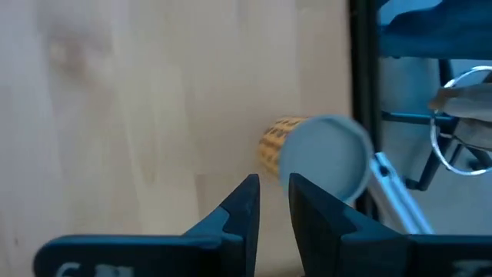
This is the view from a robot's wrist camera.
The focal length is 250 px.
(1) Could you work out how far sideways the hand must move to line up with the grey-blue lid at pixel (327, 152)? Use a full sentence.
Solution: For the fingers to line up with the grey-blue lid at pixel (327, 152), the hand should shift 1.6 inches to the right.
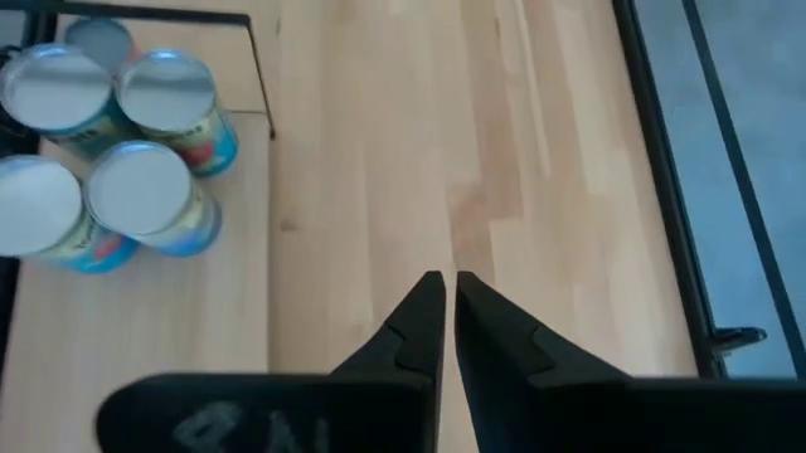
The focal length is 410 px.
(2) Could you work out how far sideways the hand must move to line up with the can at pixel (166, 83)? Use a full sentence.
Solution: For the fingers to line up with the can at pixel (166, 83), the hand should shift 7.5 inches to the left.
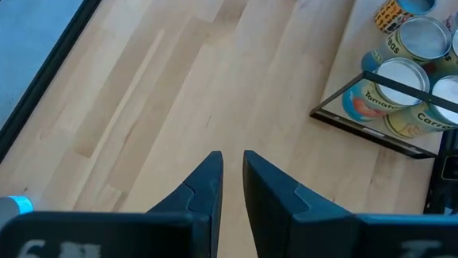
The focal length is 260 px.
(3) Could you work out how far sideways the hand must move to line up with the small can at pixel (418, 43)? Use a full sentence.
Solution: For the fingers to line up with the small can at pixel (418, 43), the hand should shift 11.1 inches to the right.
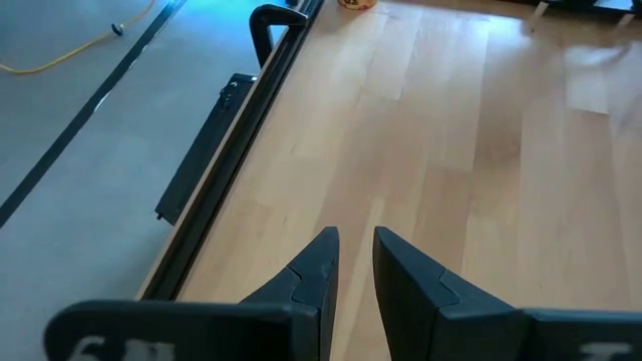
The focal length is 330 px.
(4) Could you work out how far sideways the hand must move to line up with the black frame rail at pixel (164, 287)? Use a full sentence.
Solution: For the fingers to line up with the black frame rail at pixel (164, 287), the hand should shift 6.0 inches to the left.
